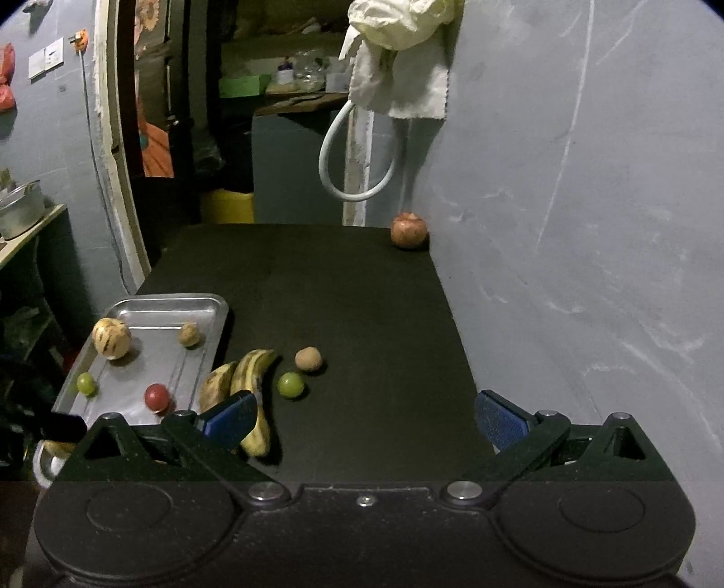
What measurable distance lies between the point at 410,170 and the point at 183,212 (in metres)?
1.303

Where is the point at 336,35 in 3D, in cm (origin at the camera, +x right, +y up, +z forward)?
(-17.6, 163.8, 149.9)

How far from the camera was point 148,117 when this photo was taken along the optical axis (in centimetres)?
123.0

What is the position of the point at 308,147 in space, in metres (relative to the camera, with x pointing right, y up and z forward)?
(-0.209, 0.598, 1.116)

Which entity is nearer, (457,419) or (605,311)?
(605,311)

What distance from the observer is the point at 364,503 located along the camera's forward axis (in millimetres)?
53

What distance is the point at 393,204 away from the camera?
87.5 cm

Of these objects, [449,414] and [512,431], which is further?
[449,414]

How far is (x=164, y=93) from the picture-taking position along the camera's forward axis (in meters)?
1.150

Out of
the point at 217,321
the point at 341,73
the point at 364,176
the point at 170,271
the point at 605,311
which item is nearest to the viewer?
the point at 605,311

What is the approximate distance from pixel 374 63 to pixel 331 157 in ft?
2.301

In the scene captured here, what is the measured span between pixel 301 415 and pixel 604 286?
11.43 inches

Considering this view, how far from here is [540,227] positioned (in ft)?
0.830

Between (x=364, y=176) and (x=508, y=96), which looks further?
(x=364, y=176)

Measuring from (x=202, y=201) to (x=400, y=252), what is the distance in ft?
4.984

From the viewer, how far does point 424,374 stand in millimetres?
381

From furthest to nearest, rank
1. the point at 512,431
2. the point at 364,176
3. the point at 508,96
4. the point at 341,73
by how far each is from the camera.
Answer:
1. the point at 341,73
2. the point at 364,176
3. the point at 508,96
4. the point at 512,431

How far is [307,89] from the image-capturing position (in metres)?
1.676

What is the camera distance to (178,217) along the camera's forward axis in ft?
4.968

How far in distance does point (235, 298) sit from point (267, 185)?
0.896 m

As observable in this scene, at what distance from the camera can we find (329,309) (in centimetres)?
45.4

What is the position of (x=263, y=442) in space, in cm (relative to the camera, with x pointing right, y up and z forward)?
(-8.9, -11.3, 26.8)

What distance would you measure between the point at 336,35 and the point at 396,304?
193.4 cm
